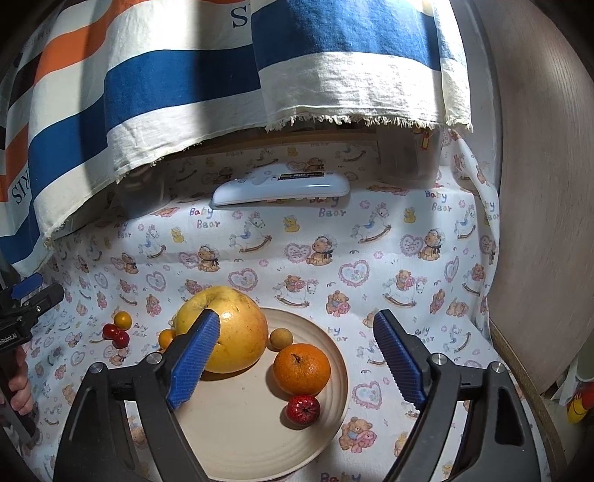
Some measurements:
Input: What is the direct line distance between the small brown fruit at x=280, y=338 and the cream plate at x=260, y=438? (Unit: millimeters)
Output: 105 millimeters
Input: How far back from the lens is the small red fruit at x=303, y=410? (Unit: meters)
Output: 0.143 meters
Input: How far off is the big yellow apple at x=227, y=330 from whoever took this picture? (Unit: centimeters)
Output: 17.3 centimeters
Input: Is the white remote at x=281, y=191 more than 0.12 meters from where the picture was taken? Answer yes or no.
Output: yes
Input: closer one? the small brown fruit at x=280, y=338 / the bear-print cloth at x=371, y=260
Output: the small brown fruit
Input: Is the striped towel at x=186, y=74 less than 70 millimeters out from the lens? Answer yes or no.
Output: no
